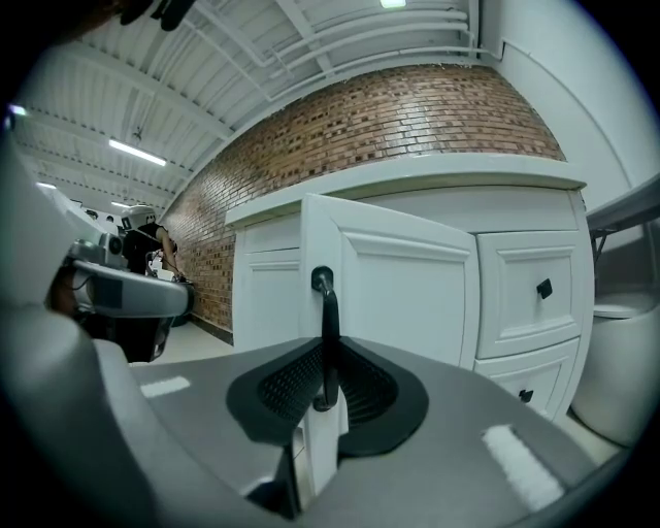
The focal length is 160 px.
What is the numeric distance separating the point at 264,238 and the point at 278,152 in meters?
1.179

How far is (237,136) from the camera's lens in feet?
5.282

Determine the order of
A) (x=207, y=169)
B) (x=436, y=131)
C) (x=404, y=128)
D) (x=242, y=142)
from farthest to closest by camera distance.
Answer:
(x=207, y=169) > (x=242, y=142) > (x=404, y=128) > (x=436, y=131)

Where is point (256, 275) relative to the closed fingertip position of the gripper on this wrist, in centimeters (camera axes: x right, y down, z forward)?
(-21.0, -1.3, 31.6)

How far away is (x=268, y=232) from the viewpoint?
0.416 metres

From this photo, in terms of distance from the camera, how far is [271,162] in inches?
46.22

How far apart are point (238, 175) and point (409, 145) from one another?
63.37 inches

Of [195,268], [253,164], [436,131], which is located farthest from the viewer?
[195,268]

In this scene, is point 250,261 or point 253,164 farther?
point 253,164

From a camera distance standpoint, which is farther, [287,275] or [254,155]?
[254,155]

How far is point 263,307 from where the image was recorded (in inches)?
15.74

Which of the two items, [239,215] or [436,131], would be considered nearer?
[239,215]

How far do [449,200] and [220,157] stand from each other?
281.6 centimetres

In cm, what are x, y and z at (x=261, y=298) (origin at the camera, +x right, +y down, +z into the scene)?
(-19.5, 10.2, 40.5)

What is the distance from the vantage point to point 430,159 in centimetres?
21.7

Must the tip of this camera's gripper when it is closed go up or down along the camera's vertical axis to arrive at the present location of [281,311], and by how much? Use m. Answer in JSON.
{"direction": "down", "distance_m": 0.073}

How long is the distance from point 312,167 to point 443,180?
96.1 centimetres

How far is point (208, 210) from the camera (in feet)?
5.381

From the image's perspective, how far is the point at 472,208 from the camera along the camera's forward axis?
8.45 inches

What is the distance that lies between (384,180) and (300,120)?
57.62 inches

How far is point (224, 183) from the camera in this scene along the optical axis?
1.533m

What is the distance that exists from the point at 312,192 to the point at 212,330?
1879 mm

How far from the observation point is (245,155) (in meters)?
1.405

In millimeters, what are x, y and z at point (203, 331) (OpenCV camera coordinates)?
(-1528, 834, 1462)

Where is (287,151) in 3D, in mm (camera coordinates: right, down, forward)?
(-368, -918, 1107)

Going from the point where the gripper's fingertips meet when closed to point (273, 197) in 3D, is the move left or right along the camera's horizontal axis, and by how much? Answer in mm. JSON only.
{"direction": "left", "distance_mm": 139}

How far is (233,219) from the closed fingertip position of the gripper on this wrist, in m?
0.483
